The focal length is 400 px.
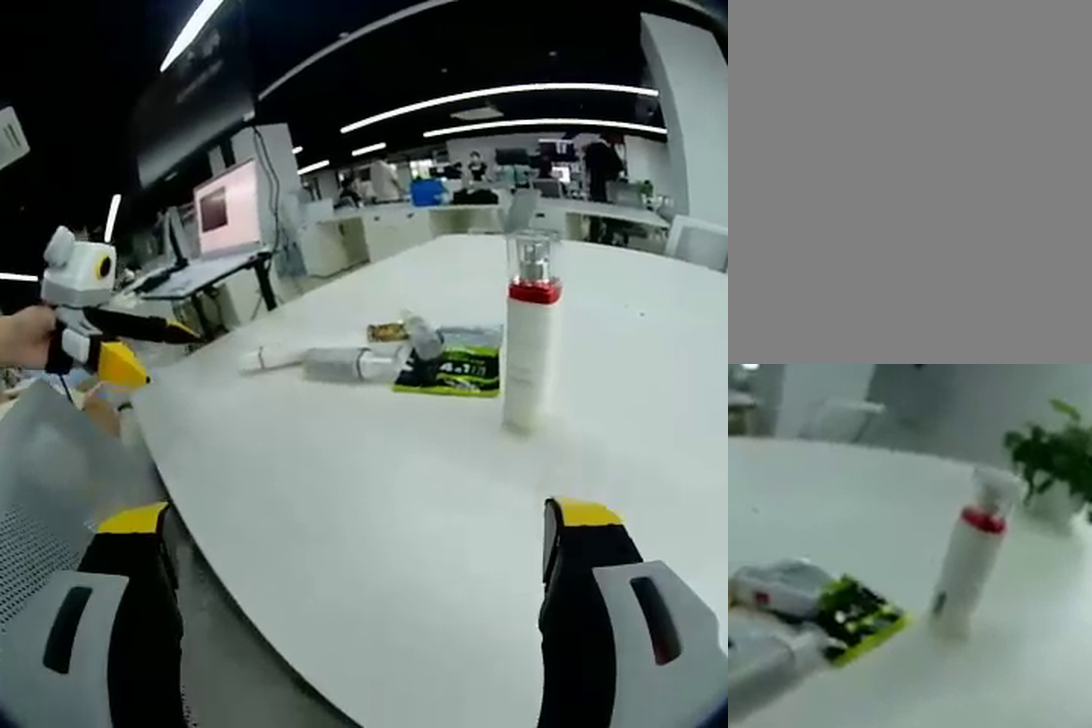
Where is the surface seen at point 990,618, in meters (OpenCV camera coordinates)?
(0.099, 0.086, 0.475)

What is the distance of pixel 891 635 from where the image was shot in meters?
0.38

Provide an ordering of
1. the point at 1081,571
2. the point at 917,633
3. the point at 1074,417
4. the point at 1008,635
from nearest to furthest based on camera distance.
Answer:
the point at 917,633 < the point at 1008,635 < the point at 1081,571 < the point at 1074,417

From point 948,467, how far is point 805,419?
74.58 inches

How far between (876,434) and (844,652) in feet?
12.59

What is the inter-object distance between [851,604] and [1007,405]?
9.396 feet

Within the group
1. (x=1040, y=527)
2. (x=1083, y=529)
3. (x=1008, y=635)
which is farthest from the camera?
(x=1083, y=529)

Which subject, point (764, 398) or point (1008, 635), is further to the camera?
point (764, 398)

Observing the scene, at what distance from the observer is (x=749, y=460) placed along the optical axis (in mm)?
848

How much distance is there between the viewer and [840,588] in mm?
426

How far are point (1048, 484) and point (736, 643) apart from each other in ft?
3.13

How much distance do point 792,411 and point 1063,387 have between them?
6.427ft

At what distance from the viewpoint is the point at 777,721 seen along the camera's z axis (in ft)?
0.81

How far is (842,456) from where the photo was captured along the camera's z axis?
1092mm

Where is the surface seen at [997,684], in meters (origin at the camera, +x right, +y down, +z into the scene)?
(0.087, 0.129, 0.361)

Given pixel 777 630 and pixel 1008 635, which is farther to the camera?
pixel 1008 635

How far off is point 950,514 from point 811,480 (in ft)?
0.97

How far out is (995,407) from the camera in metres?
2.97

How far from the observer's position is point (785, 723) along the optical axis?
248mm

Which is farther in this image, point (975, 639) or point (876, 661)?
point (975, 639)

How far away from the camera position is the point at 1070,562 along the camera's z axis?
2.644ft

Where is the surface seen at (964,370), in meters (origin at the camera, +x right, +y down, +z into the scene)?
(0.487, -1.492, 3.127)

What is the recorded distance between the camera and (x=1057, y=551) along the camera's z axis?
847mm
